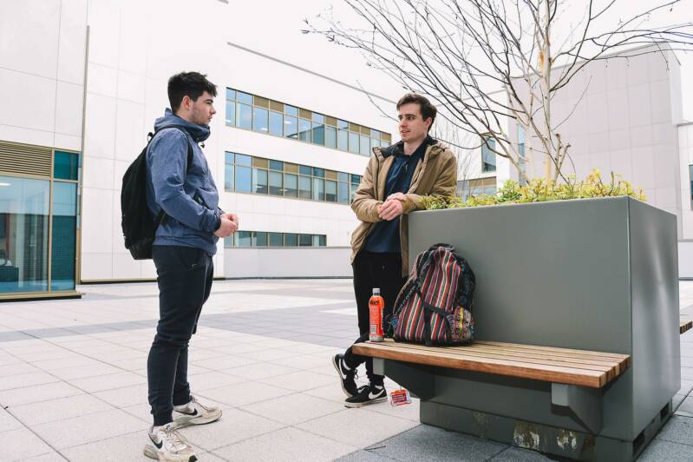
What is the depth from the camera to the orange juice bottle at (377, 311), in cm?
310.2
